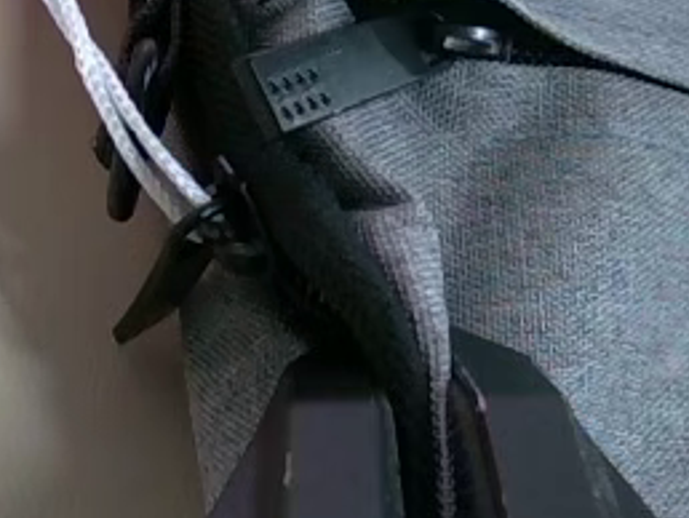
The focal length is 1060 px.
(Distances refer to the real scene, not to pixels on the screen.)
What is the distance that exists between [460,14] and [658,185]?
3.1 centimetres

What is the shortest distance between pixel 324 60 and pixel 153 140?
1.8 cm

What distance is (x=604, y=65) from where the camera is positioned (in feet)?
0.422

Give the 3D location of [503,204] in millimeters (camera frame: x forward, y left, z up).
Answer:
(110, -17, 6)

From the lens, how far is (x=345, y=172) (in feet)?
0.315

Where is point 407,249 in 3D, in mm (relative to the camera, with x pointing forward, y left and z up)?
(86, -5, 1)

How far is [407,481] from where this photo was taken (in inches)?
3.09

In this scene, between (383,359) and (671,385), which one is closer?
(383,359)

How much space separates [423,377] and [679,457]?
41 millimetres

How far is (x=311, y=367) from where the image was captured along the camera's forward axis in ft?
0.272

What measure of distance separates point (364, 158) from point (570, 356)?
0.028 m

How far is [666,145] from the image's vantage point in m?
0.127

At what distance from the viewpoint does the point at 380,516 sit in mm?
68

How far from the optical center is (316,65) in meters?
0.100

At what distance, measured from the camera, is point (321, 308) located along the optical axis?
8.7 cm

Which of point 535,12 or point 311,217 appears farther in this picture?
point 535,12

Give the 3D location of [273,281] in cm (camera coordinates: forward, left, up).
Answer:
(9.2, 0.6, -0.2)

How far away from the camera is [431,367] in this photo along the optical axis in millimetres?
81
